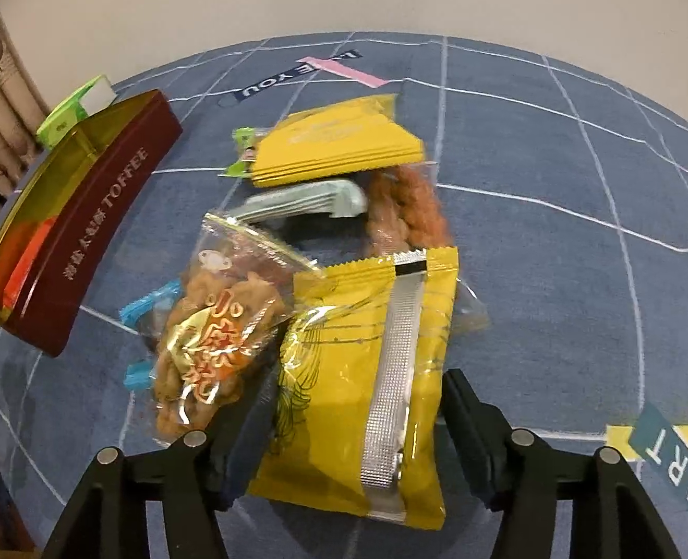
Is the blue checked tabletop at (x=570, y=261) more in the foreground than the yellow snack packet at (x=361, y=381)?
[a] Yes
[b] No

[b]

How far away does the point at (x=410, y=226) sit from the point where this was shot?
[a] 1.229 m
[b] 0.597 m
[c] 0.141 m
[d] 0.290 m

[c]

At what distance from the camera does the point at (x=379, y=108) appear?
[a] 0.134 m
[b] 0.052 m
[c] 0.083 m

[a]

